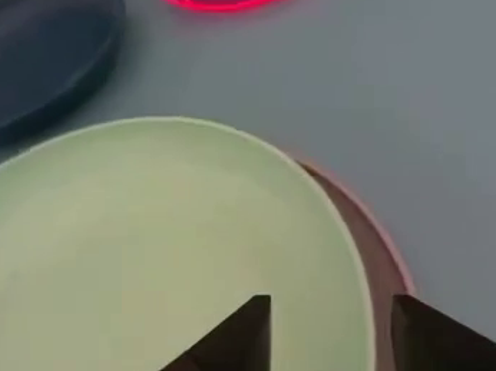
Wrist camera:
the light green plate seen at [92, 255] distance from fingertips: 7.0 inches
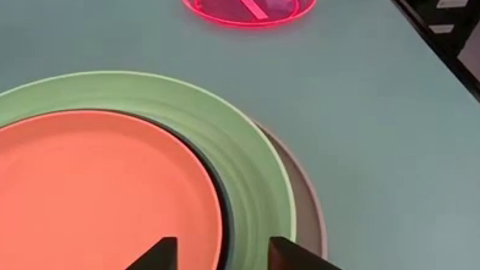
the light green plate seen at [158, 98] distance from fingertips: 8.6 inches
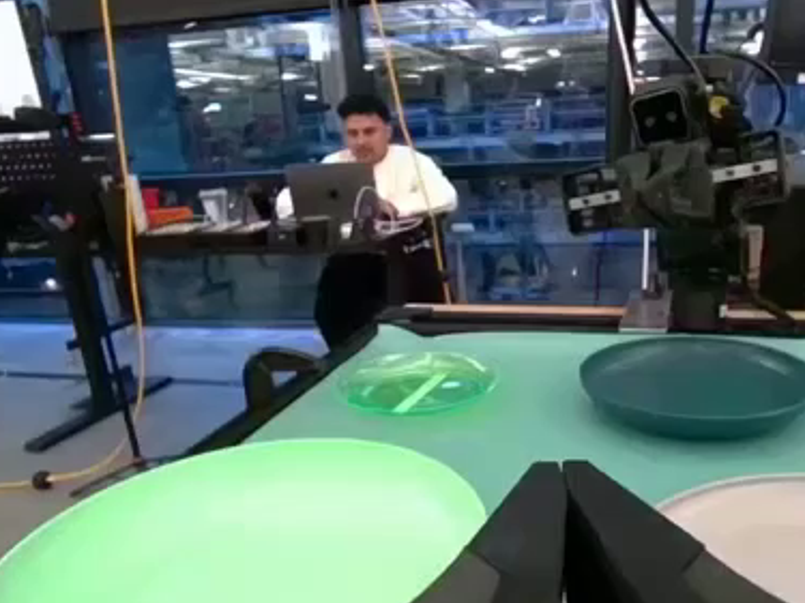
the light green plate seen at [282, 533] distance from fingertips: 14.3 inches
